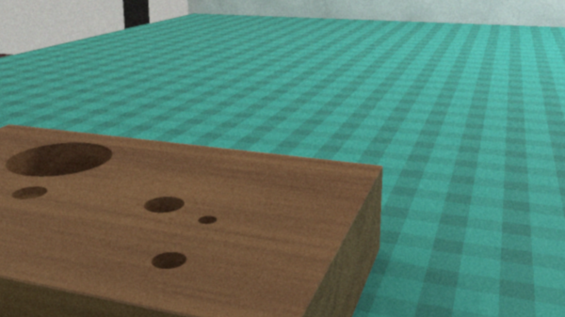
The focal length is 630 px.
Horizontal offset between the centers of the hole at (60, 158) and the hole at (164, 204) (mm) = 76
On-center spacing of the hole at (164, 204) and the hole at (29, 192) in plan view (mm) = 55
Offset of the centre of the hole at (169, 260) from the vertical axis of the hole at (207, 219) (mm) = 30
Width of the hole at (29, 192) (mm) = 13
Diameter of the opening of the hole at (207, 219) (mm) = 7
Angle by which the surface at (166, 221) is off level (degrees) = 0
